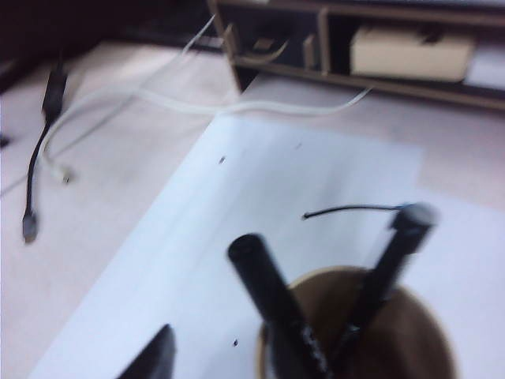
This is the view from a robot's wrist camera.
How far in front of the end effector tip, along its axis, is the slimmer black pen at 390,256? Roughly is fine. Reply in plain English.

4cm more.

Where does the slimmer black pen at 390,256 sit, left or right, with respect to the gripper? Reply in plain English.

From what I can see, right.

To grab the marker at 272,295, do I steer left or right? Reply in plain English.

Right!

From the wrist camera view, how far is the paper cup at 410,315 from the fingertips? Roughly is fine. Reply in plain English.

Roughly 10cm.

